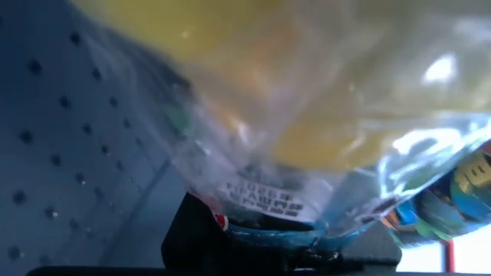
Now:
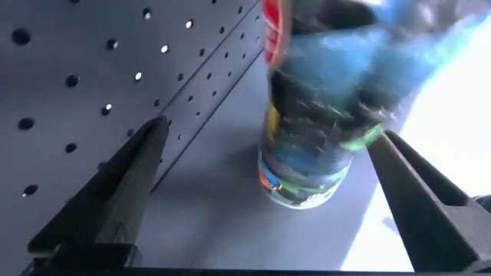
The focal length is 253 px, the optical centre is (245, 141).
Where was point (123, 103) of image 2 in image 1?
[118, 142]
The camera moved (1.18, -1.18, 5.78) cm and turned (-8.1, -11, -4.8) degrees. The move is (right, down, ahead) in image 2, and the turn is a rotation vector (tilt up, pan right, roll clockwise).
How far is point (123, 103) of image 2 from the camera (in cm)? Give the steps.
Match in image 1: (118, 142)
Lens distortion: small
With the camera's turn undone = (118, 142) rotated by (8.1, 11, 4.8) degrees = (175, 99)
Disparity in x = 175 - 123 = 52 px
Pixels from centre = 175 - 245 = -70 px
Depth = (focal length * move right - pixels from centre * move ahead) / disparity = (253 * 1.18 - (-70) * 5.78) / 52 = (298.54 - (-404.6)) / 52 = 703.14 / 52 = 13.5 cm
